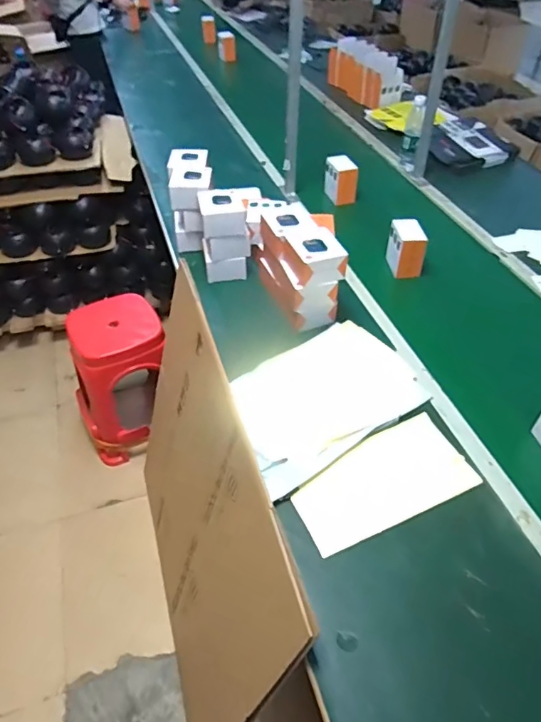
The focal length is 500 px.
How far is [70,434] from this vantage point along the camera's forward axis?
178.5 centimetres

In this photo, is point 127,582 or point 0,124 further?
point 0,124

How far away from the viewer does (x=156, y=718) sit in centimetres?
119.3

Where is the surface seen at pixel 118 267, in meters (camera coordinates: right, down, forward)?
(-0.572, -0.353, 1.894)

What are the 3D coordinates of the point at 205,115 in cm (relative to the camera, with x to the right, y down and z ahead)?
(-24.8, -93.4, 191.6)

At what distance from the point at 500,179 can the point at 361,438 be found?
117.6cm

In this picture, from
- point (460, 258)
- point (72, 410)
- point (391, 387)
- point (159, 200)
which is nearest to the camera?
point (391, 387)

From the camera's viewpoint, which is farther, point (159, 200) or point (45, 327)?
point (45, 327)

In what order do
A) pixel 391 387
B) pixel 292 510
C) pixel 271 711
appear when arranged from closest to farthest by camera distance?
pixel 292 510, pixel 391 387, pixel 271 711

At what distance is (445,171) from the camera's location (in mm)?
1679

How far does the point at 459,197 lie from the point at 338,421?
3.228 ft

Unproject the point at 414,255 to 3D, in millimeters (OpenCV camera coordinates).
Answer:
(351, -257, 1223)

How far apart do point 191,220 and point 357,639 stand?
982 millimetres

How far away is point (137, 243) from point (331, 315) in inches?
45.36

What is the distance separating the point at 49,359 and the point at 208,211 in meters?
1.16

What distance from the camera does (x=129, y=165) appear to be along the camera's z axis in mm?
1821

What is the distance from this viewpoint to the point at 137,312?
60.78 inches

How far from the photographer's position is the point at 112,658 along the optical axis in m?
1.33

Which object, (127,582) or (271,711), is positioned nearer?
(271,711)

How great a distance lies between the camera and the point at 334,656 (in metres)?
0.68

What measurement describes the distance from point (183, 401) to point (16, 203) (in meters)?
1.09

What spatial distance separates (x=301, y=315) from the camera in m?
1.08

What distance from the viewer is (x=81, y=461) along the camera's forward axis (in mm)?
1700
